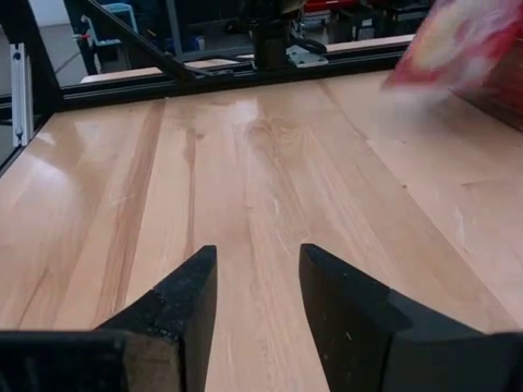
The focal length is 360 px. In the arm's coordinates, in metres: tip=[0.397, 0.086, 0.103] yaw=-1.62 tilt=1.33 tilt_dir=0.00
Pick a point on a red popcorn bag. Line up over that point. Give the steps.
Red popcorn bag: at (472, 27)
Where the gripper would land: below the image
Gap right in the image ~ 0.231 m
Gap up in the image ~ 0.302 m
Image right, in the arm's axes = (cos(yaw), sin(yaw)) = (cos(-1.62), sin(-1.62)) = (-0.049, -0.999)
Image up, in the arm's axes = (-sin(yaw), cos(yaw)) = (0.999, -0.049)
Move = gap right * image right + gap up * image up = 0.231 * (-0.049, -0.999) + 0.302 * (0.999, -0.049) = (0.290, -0.246) m
New position = tip + move = (0.397, 0.086) + (0.290, -0.246) = (0.687, -0.160) m
Distance to move = sqrt(0.290**2 + (-0.246)**2) = 0.380 m
Lined up to begin with (within 0.02 m)? 0.380 >= 0.02, so no
